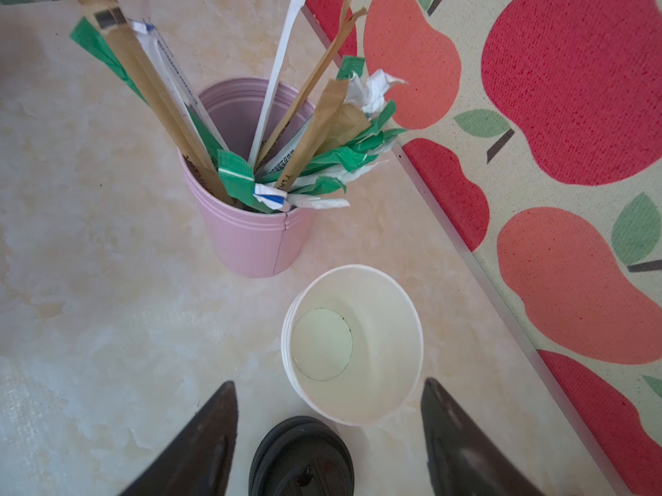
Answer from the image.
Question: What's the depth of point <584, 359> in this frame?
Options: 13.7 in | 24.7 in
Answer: 13.7 in

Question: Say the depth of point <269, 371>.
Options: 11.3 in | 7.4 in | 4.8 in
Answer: 11.3 in

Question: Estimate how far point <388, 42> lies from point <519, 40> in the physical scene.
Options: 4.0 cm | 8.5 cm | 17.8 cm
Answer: 17.8 cm

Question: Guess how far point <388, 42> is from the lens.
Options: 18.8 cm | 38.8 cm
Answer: 38.8 cm

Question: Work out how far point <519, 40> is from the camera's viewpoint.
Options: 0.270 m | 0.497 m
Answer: 0.270 m

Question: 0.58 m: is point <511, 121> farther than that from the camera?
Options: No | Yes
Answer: No

